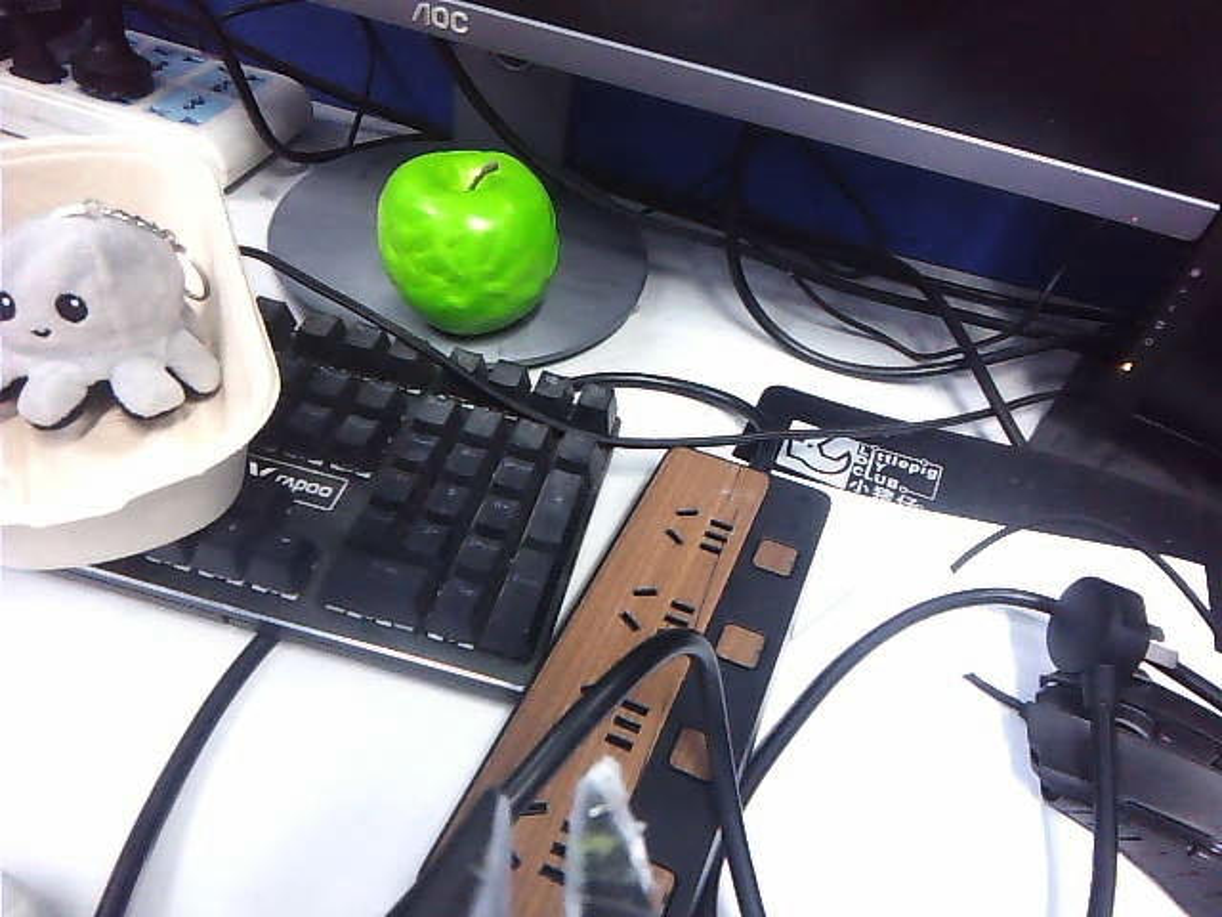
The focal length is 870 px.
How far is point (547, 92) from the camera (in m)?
0.464
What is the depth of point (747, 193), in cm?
54.7
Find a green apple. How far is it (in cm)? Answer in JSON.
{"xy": [468, 239], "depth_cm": 36.3}
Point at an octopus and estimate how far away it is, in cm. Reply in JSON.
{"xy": [96, 310], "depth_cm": 28.5}
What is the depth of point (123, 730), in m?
0.277
